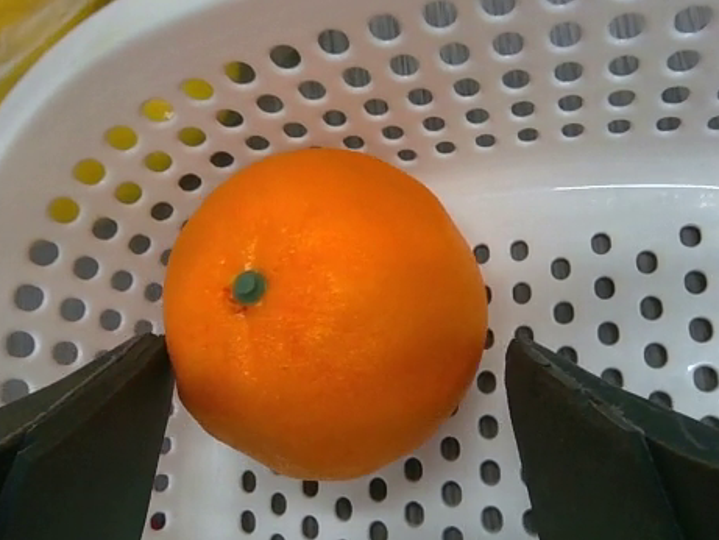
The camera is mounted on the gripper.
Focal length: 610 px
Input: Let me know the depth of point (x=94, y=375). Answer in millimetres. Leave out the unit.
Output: 112
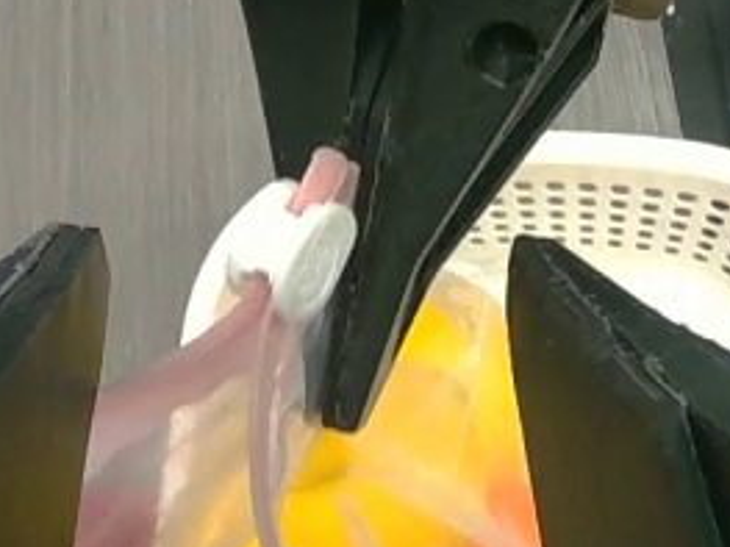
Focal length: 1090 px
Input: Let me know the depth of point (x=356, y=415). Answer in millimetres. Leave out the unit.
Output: 175
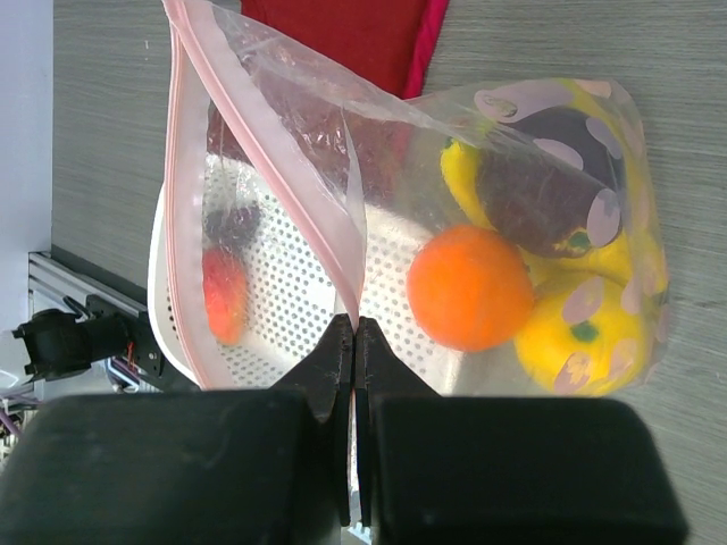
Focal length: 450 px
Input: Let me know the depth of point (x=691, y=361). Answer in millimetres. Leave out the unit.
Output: 320
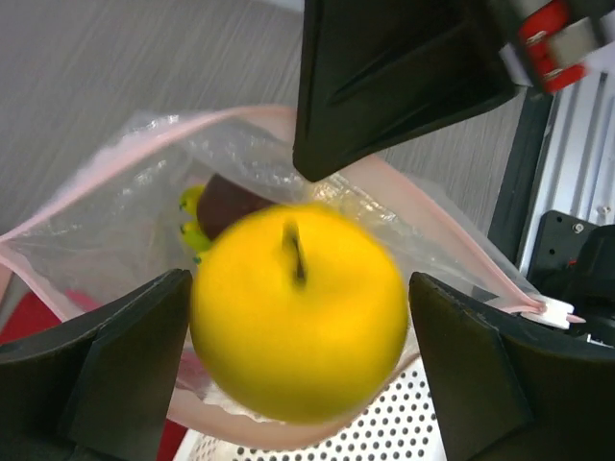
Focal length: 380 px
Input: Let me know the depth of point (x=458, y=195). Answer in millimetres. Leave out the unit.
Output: 436
